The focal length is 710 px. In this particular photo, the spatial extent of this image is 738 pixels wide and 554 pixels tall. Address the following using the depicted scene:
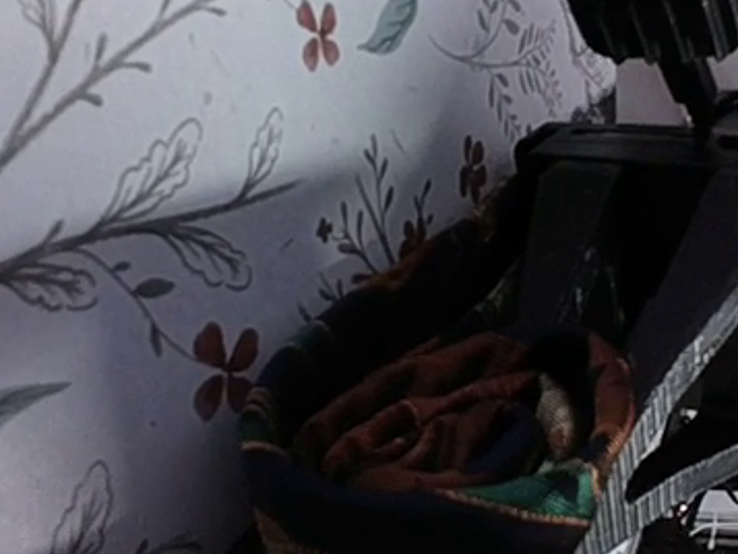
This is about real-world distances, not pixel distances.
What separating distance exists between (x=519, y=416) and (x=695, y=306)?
4.0 cm

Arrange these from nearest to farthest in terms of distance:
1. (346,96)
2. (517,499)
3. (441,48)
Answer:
(517,499) → (346,96) → (441,48)

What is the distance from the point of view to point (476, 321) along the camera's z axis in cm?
13.2

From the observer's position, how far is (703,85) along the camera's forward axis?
0.134 meters

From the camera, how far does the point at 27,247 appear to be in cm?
6.7

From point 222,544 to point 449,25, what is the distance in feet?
0.387

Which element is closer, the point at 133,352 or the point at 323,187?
the point at 133,352

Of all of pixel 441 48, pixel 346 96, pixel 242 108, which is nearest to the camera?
pixel 242 108

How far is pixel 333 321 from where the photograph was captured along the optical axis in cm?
10.8

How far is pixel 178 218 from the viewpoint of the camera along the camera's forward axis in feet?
0.281

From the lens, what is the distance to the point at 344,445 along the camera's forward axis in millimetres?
87

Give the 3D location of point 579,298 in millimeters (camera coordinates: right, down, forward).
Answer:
(38, 4, 124)

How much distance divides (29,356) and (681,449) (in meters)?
0.115

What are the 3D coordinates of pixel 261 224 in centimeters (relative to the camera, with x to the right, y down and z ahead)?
(-1.5, -0.7, 10.0)

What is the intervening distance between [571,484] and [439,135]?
0.316ft

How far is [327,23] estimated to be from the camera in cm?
11.1

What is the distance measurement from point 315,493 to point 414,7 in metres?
0.104

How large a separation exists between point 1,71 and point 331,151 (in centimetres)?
6.1

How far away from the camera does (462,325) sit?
0.131 metres

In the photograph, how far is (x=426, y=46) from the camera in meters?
0.143

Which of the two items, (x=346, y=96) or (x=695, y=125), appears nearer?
(x=346, y=96)

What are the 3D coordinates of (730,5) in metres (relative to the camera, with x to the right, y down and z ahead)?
(0.063, -0.047, 0.106)

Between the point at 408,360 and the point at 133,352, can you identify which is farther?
the point at 408,360
